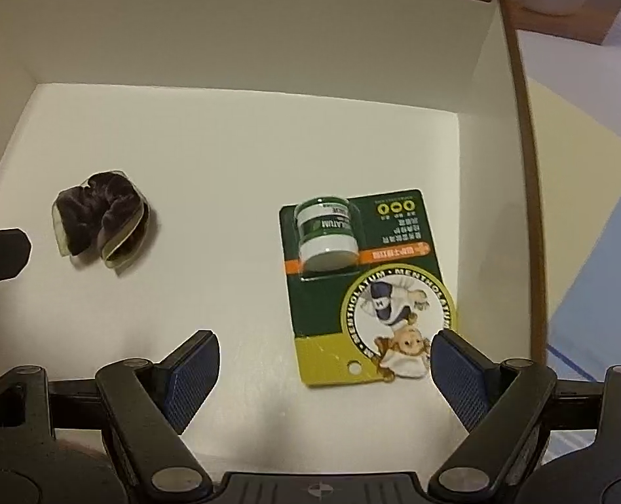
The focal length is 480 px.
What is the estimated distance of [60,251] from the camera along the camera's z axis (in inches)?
11.07

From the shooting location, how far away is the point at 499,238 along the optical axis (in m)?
0.209

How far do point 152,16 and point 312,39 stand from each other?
0.102m

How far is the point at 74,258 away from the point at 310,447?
185mm

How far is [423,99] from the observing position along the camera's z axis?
312mm

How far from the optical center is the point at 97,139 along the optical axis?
32.2cm

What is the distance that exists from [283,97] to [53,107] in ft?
0.603

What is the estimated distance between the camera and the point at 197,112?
1.069ft

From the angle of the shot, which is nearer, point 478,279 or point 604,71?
point 478,279

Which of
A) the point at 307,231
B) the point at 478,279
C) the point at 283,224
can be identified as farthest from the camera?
the point at 283,224

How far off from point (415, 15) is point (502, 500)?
0.252 m

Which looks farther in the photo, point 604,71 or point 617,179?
point 604,71

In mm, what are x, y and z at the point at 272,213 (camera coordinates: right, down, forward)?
(-23, -24, 297)

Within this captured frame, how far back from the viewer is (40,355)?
0.872 ft

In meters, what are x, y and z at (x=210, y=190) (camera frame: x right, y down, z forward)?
(-0.063, -0.038, 0.304)

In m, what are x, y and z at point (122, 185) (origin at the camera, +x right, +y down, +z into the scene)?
(-0.109, -0.037, 0.268)

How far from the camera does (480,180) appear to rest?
0.835 ft

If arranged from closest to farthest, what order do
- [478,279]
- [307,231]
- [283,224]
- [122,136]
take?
1. [478,279]
2. [307,231]
3. [283,224]
4. [122,136]

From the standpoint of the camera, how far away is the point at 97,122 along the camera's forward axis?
32.7 cm

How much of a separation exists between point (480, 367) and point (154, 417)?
0.070m

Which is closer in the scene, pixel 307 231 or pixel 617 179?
pixel 307 231

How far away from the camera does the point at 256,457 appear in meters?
0.245

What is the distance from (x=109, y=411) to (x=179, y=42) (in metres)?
0.274
